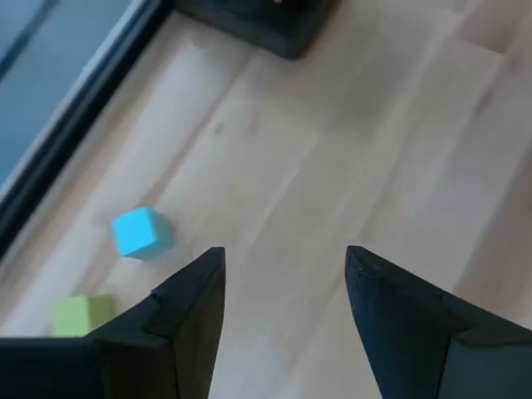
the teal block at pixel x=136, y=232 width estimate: 4.3 centimeters
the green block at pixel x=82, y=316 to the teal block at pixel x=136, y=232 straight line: 7.0 centimeters
